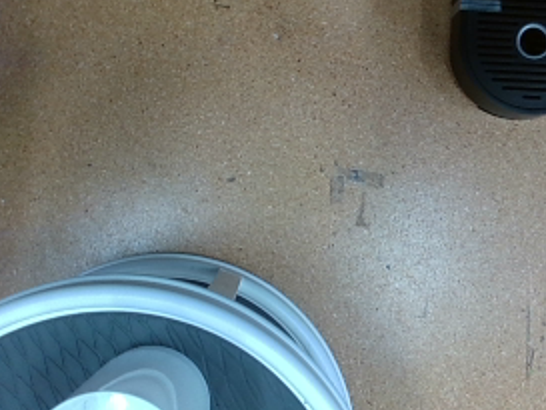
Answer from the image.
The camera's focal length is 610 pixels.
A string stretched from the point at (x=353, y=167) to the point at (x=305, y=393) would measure 22.9 centimeters.
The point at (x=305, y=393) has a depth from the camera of 33.0 centimeters.
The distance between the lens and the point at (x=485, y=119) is 50.9 centimeters.
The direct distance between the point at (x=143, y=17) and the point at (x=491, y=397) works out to 42.7 centimeters.
